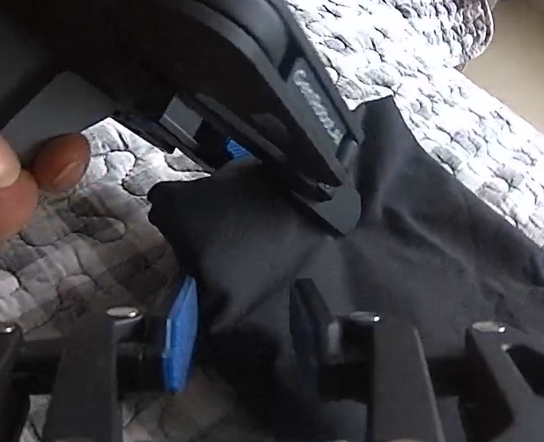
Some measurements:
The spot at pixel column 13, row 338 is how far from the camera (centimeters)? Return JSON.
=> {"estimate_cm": 8.4}
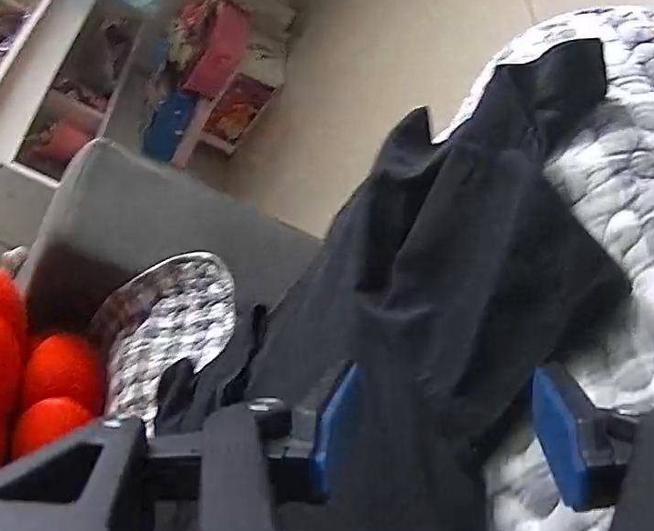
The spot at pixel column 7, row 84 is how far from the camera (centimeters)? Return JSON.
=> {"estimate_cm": 133.7}
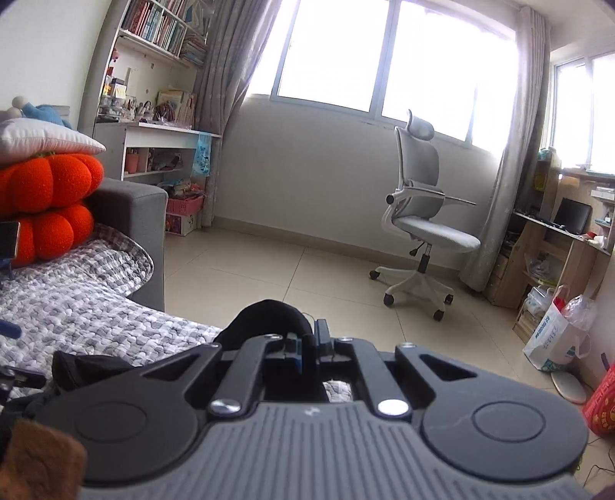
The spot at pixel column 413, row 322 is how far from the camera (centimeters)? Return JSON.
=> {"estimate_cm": 139.1}
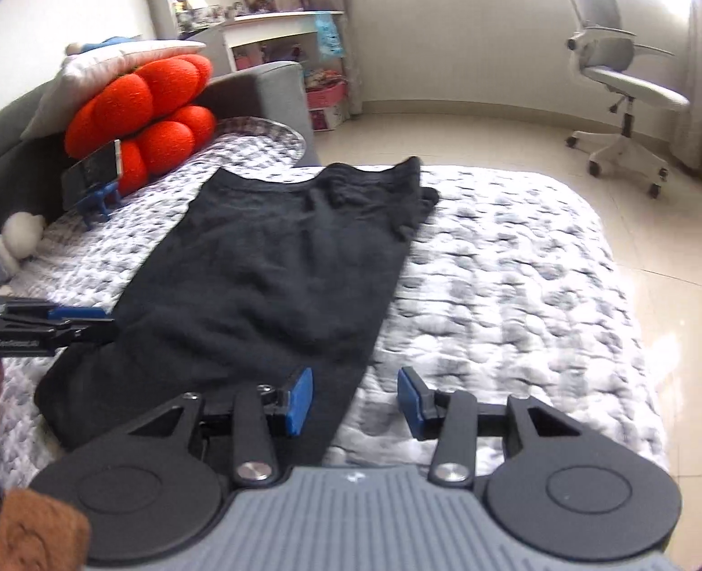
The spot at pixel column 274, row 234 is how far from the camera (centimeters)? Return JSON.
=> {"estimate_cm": 29.2}
